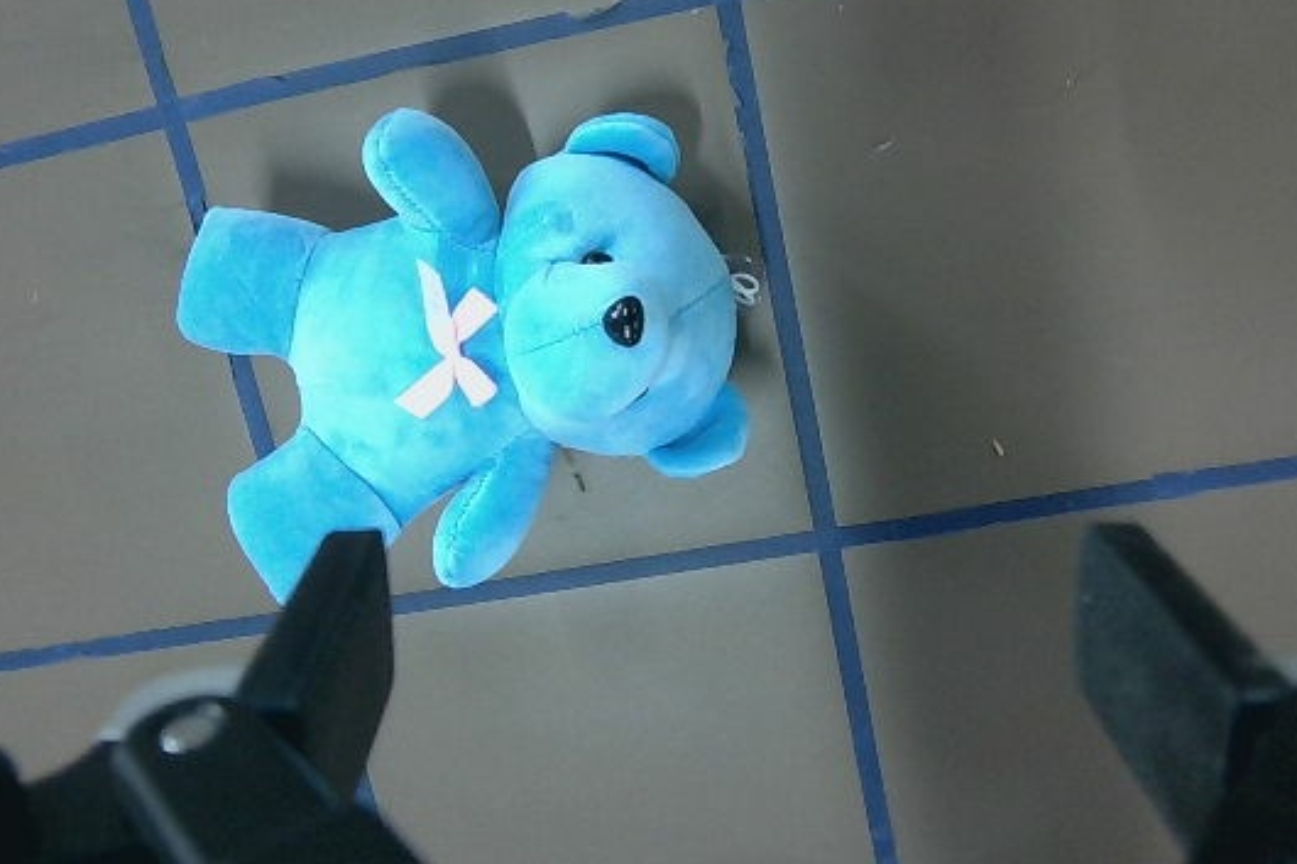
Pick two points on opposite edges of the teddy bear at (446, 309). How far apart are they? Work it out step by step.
Actual size ≈ 15.4 cm
Opposite edges: (365, 138), (539, 505)
Size in pixels = √((539 − 365)² + (505 − 138)²) = 406 px
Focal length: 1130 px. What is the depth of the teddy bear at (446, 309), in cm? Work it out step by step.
Distance = focal length × actual size / size in pixels = 1130 × 15.4 / 406 = 42.9 cm
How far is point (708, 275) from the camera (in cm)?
42.4
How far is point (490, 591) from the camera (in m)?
0.497
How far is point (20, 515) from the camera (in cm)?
51.3
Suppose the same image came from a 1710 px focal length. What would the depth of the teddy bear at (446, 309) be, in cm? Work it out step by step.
Distance = focal length × actual size / size in pixels = 1710 × 15.4 / 406 = 64.9 cm
